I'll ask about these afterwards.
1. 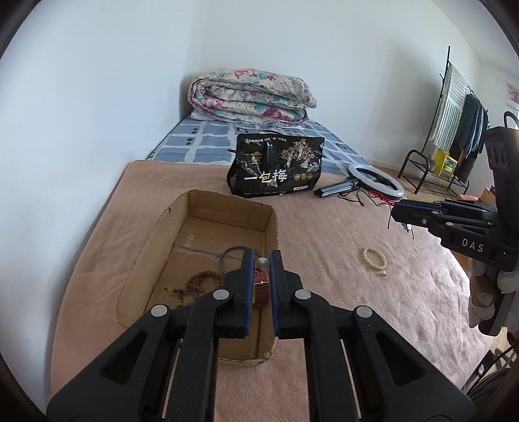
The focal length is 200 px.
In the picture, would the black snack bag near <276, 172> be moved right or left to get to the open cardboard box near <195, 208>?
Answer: left
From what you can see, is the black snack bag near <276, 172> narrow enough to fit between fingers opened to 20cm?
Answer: yes
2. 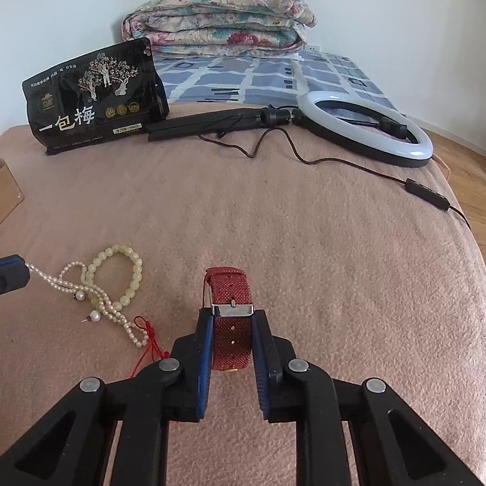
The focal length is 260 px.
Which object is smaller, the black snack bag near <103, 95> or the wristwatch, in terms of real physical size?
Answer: the wristwatch
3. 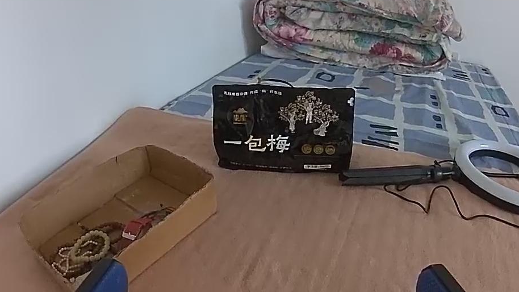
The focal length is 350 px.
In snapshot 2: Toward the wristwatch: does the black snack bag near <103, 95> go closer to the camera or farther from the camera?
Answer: closer
